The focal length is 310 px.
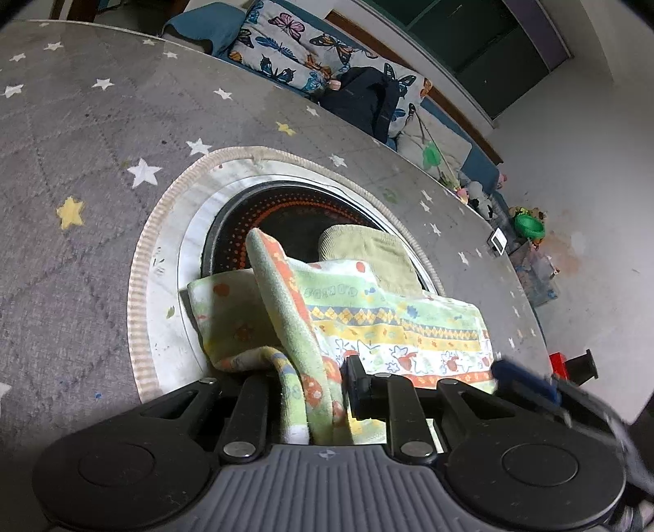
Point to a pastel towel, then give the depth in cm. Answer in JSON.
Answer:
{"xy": [393, 327], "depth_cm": 20.1}

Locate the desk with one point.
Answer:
[82,134]

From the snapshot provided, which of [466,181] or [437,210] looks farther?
[466,181]

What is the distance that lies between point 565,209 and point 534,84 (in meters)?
1.596

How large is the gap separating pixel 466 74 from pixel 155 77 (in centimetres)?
305.4

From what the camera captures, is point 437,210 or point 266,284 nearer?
point 266,284

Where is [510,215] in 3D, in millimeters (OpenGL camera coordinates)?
(1492, 587, -2133)

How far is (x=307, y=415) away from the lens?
105 millimetres

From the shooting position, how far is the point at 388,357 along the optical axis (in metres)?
0.193

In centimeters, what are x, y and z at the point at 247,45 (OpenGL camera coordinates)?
(-38.0, 113.2, -106.3)

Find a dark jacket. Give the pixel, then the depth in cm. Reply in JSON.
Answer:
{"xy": [363, 102], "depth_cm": 124.3}

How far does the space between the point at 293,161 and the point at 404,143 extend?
1736 millimetres

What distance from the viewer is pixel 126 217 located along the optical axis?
0.145 meters

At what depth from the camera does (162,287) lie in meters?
0.145

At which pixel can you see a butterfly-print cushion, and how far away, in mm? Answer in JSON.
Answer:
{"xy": [294, 52], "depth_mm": 1186}

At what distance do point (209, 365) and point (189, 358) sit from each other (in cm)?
1.1

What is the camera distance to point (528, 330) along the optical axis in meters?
0.522

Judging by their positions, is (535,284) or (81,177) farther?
(535,284)

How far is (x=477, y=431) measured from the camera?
62 millimetres

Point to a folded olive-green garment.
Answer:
[368,253]

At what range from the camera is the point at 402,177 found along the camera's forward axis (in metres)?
0.446

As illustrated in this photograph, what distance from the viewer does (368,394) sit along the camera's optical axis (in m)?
0.108
